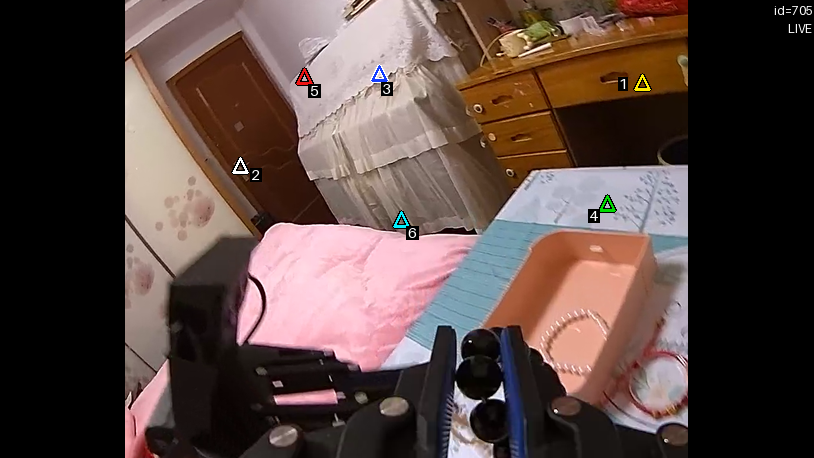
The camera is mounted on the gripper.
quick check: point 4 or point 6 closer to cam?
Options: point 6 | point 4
point 4
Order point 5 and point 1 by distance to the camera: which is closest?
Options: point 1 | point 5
point 1
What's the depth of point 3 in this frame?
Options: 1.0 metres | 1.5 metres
1.5 metres
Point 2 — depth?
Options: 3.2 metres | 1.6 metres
3.2 metres
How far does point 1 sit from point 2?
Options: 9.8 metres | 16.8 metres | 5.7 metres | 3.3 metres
3.3 metres
